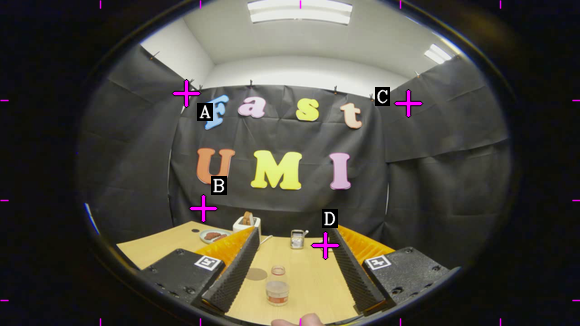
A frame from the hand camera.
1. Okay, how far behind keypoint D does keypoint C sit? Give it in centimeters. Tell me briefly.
Roughly 14.9 centimetres.
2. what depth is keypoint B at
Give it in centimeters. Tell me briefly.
Depth: 93.6 centimetres.
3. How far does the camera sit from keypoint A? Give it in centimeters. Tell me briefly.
Somewhere near 104.4 centimetres.
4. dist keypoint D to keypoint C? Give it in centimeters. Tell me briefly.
approx 135.2 centimetres
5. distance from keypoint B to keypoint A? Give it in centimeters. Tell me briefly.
Close to 132.6 centimetres.
